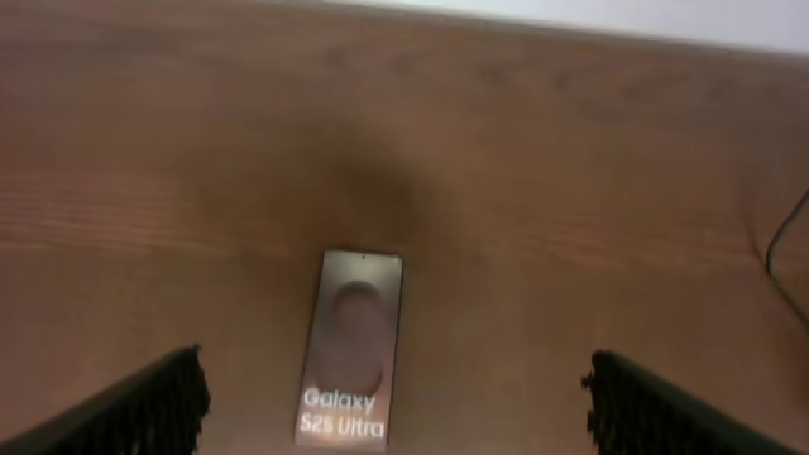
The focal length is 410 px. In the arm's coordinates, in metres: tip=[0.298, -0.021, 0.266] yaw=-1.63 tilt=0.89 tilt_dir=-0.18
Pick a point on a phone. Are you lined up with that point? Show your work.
Phone: pixel (352, 330)
Going straight down, the gripper lands at: (355, 400)
Error right in the picture ≈ -0.006 m
Error up in the picture ≈ 0.058 m
Picture right, in the arm's axes = (cos(yaw), sin(yaw)) = (cos(-1.63), sin(-1.63)) = (-0.059, -0.998)
Picture up, in the arm's axes = (-sin(yaw), cos(yaw)) = (0.998, -0.059)
Move = error right · picture right + error up · picture up = -0.006 · (-0.059, -0.998) + 0.058 · (0.998, -0.059) = (0.058, 0.003) m
Goal = tip + move = (0.298, -0.021) + (0.058, 0.003) = (0.356, -0.018) m
Length of the move = √(0.058² + 0.003²) = 0.058 m
Lined up (within 0.02 m)? 0.058 ≥ 0.02, so no
